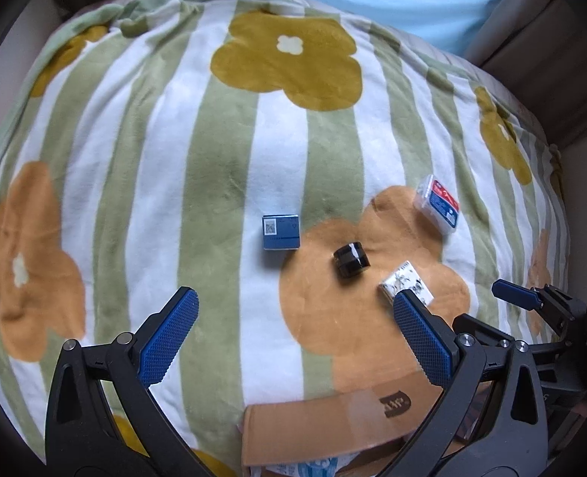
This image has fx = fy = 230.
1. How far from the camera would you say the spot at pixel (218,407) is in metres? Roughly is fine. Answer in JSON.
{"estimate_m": 0.20}
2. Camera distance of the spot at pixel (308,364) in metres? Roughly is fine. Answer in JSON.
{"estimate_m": 0.20}
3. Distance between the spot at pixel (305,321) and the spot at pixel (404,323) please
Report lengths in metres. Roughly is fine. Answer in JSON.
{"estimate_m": 0.13}
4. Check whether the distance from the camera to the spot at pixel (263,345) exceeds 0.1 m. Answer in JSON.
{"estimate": true}
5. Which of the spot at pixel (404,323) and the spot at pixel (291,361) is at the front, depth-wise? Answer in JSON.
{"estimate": "spot at pixel (404,323)"}
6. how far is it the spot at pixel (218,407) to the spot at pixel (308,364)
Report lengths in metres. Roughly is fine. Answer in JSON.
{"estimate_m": 0.12}
